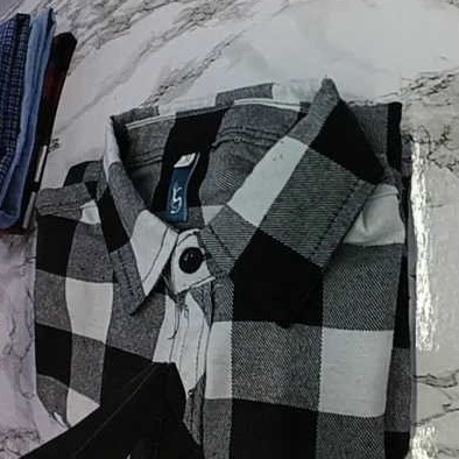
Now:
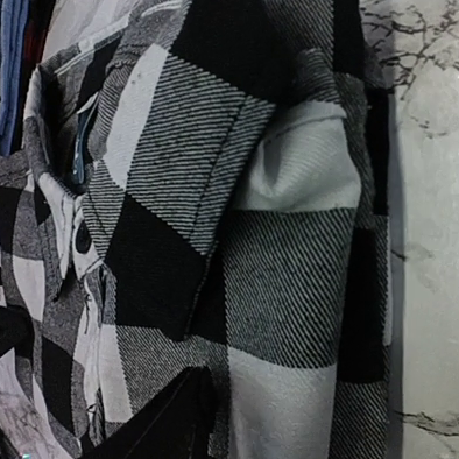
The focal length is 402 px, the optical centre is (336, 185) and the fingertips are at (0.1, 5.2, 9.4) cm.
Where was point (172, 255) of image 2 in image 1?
[293, 268]
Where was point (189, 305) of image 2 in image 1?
[301, 301]
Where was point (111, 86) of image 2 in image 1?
[228, 154]
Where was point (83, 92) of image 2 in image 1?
[168, 149]
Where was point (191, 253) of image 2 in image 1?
[311, 266]
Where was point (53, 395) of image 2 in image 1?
[117, 397]
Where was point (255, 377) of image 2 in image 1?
[346, 342]
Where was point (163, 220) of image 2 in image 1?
[289, 247]
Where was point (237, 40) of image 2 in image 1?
[352, 147]
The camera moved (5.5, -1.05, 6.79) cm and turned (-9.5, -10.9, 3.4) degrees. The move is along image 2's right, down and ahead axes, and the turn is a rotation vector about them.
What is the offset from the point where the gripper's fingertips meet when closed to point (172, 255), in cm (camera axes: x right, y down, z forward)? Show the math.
Same point in image 1: (293, 268)
Lens distortion: significant, but it mostly cancels in the depth
Without the rotation = (293, 268) rotated by (9.5, 10.9, -3.4) degrees = (373, 200)
Disparity in x = 373 − 172 = 201 px
Pixels from centre = 373 − 336 = 37 px
Depth = (focal length × move right − pixels from centre × move ahead) ÷ disparity = (402 × 5.5 − 37 × 6.79) ÷ 201 = (2211 − 251.23) ÷ 201 = 1959.77 ÷ 201 = 9.8 cm
Right of the camera ≈ -4.2 cm
Down from the camera ≈ 1.8 cm
From the fingertips = (right, down, depth) − fingertips = (-4.2, 1.8, 9.8) − (0.1, 5.2, 9.4) = (-4.3, -3.4, 0.4) cm
If I closed now, would that point be between the fingertips? no
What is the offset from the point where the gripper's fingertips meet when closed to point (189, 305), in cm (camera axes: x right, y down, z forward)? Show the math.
Same point in image 1: (301, 301)
Lens distortion: significant, but it mostly cancels in the depth
Without the rotation = (301, 301) rotated by (9.5, 10.9, -3.4) degrees = (383, 231)
Disparity in x = 383 − 189 = 194 px
Pixels from centre = 383 − 336 = 47 px
Depth = (focal length × move right − pixels from centre × move ahead) ÷ disparity = (402 × 5.5 − 47 × 6.79) ÷ 194 = (2211 − 319.13) ÷ 194 = 1891.87 ÷ 194 = 9.8 cm
Right of the camera ≈ -3.8 cm
Down from the camera ≈ 3.1 cm
From the fingertips = (right, down, depth) − fingertips = (-3.8, 3.1, 9.8) − (0.1, 5.2, 9.4) = (-3.9, -2.1, 0.4) cm
If I closed now, would that point be between the fingertips? maybe
